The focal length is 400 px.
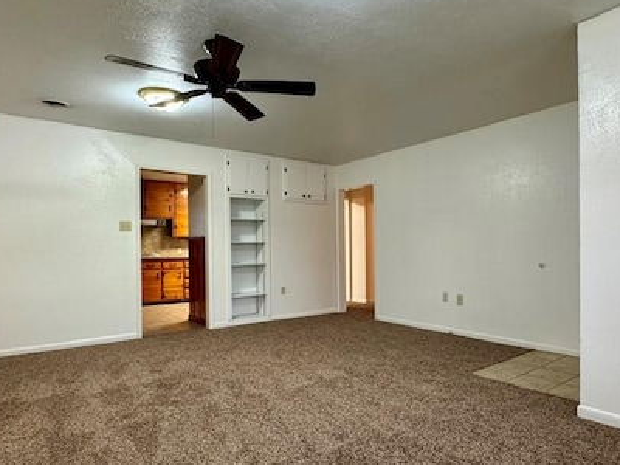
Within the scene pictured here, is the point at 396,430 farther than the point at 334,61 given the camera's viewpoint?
No

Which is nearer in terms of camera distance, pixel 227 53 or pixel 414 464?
pixel 414 464

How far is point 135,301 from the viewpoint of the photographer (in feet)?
15.0

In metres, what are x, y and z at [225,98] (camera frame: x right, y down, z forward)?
(-0.55, -0.89, 2.74)

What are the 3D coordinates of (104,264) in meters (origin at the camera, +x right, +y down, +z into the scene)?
(-2.19, 0.35, 4.40)

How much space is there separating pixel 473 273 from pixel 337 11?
3213 mm

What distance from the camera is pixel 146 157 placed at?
185 inches

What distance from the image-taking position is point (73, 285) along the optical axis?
4.23 meters

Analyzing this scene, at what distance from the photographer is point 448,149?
4.67 metres

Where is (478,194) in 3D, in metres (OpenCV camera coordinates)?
(1.88, -0.41, 4.35)

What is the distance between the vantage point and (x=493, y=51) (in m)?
2.66

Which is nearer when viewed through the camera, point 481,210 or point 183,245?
point 481,210

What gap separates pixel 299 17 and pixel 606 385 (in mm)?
2672

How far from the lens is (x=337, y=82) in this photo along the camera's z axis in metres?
3.16

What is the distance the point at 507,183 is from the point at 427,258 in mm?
1315

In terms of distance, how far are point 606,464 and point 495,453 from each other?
0.48 meters

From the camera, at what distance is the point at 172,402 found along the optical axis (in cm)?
261

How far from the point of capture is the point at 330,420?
2.25 meters

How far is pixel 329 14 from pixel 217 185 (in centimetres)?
330

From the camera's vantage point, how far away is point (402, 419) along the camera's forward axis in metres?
2.25

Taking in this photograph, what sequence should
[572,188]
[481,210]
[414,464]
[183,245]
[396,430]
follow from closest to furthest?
[414,464] < [396,430] < [572,188] < [481,210] < [183,245]

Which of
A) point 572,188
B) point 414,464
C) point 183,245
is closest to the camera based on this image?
point 414,464

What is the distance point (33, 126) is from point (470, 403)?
181 inches
